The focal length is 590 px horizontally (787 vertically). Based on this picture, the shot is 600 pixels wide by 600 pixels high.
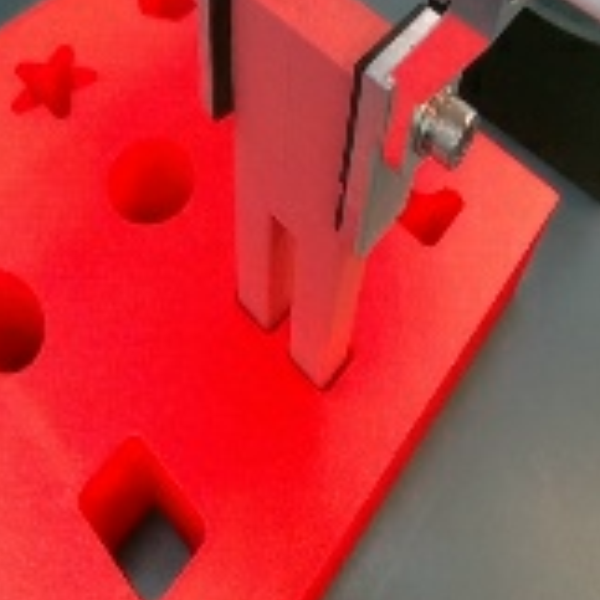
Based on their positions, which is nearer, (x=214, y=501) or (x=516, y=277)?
(x=214, y=501)

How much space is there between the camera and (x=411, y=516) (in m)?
0.229

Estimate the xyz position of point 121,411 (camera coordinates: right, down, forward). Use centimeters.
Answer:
(-5.7, 2.7, 18.3)

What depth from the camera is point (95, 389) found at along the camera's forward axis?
0.609 feet

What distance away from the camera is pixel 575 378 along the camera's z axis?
0.260m

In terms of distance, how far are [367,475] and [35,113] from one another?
17.5cm

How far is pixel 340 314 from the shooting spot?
16.7 cm

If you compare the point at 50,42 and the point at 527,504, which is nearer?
the point at 527,504

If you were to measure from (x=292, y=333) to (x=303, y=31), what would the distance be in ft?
0.269

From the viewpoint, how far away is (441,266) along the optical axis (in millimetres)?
217

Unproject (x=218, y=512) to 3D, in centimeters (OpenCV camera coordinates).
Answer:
(-2.4, 4.7, 17.2)

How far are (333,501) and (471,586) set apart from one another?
0.245 ft

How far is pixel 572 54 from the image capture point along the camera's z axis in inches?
10.97

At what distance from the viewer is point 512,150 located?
320 millimetres

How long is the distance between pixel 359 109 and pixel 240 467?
98 millimetres

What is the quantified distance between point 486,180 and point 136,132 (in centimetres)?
14.4

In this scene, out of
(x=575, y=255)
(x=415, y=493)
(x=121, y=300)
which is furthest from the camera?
(x=575, y=255)

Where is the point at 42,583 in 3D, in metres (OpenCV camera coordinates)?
(-0.071, 0.059, 0.160)

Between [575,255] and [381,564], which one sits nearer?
[381,564]

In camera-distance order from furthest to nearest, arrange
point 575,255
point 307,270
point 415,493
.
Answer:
point 575,255 > point 415,493 > point 307,270

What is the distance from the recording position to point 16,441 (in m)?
0.176

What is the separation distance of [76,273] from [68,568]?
0.256 feet

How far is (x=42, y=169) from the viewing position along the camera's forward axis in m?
0.224
